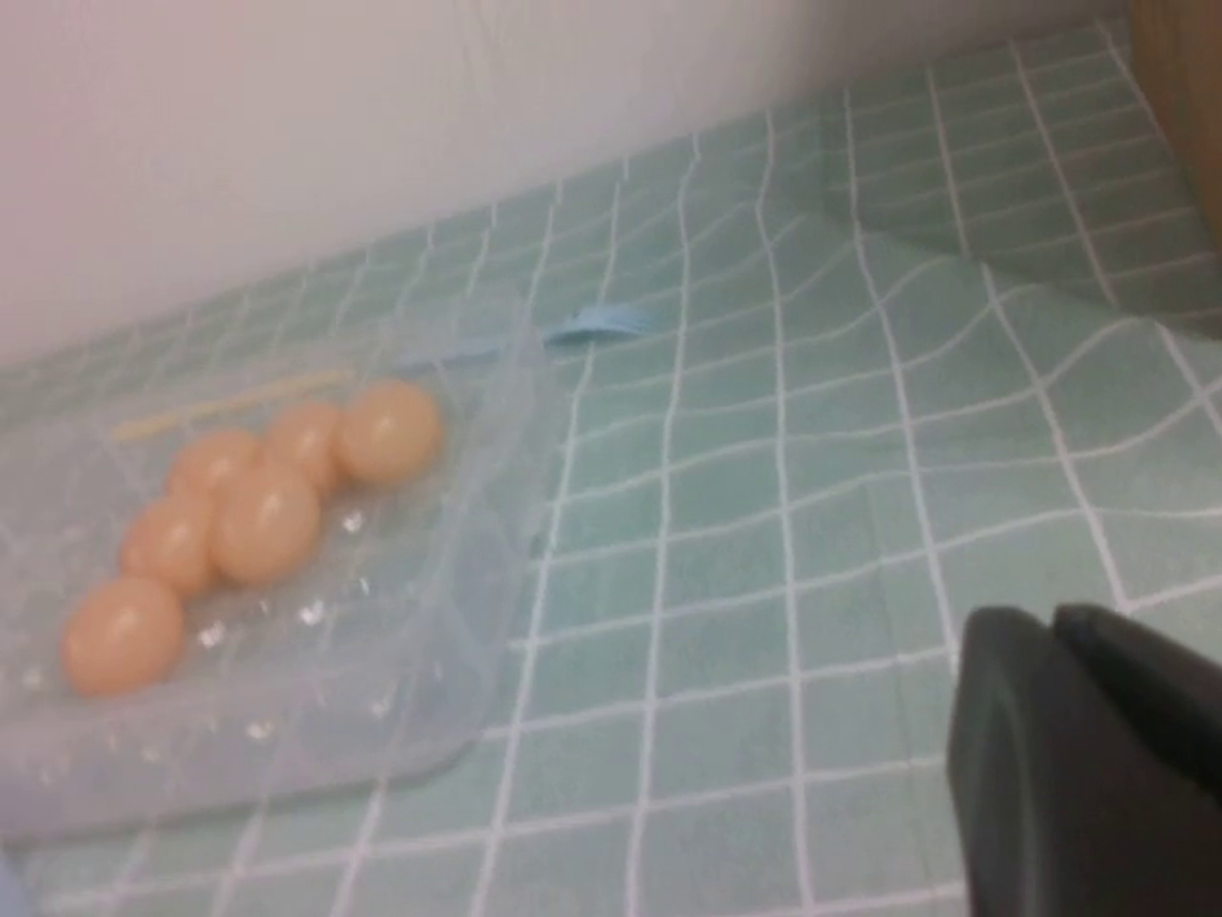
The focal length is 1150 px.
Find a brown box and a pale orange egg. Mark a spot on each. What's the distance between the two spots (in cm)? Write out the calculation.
Brown box: pixel (1180, 39), depth ≈ 45.6 cm
Pale orange egg: pixel (270, 514), depth ≈ 49.0 cm
Gap in the image plane ≈ 41.3 cm
Depth gap = 49.0 − 45.6 = 3.4 cm
Straight-line distance = √(gap in the image plane² + depth gap²) = √(41.3² + 3.4²) = 41.4 cm
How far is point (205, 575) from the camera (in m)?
0.504
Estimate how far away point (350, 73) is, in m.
0.763
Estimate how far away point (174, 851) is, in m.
0.401
